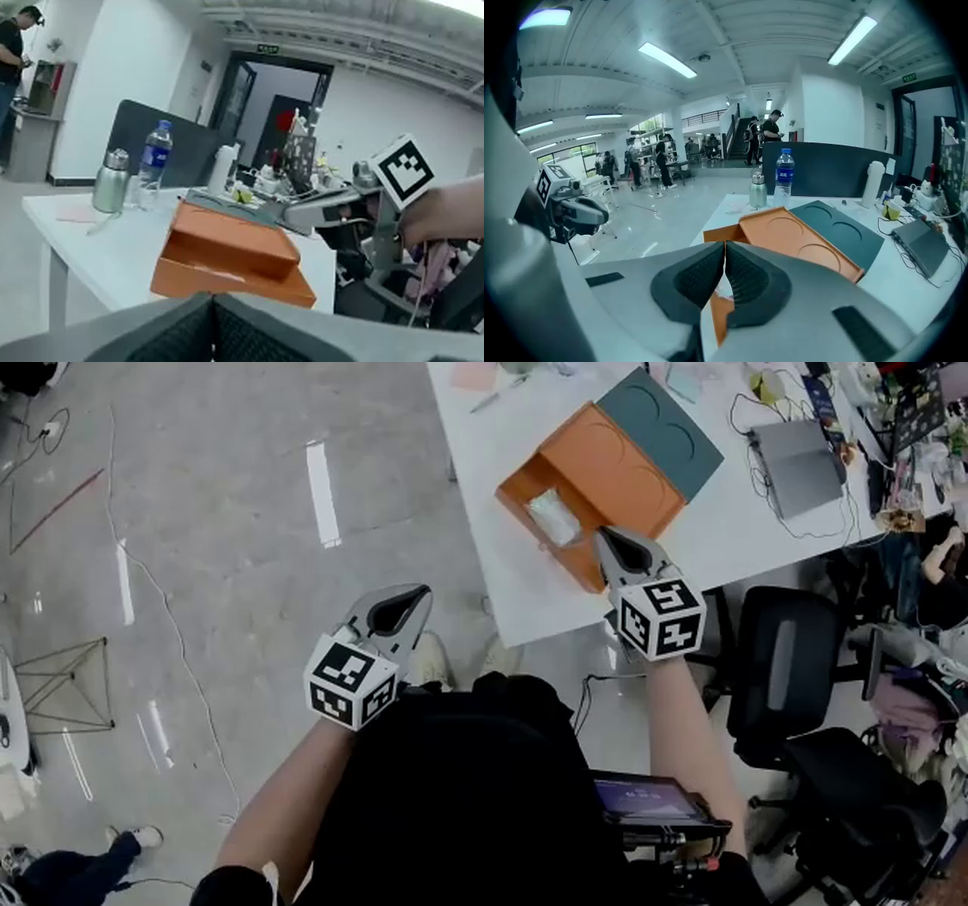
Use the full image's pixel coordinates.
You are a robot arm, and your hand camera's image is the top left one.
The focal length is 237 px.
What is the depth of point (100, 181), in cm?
49.5
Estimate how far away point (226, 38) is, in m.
3.74
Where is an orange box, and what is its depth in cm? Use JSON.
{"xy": [229, 250], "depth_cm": 40.5}
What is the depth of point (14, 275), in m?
1.01
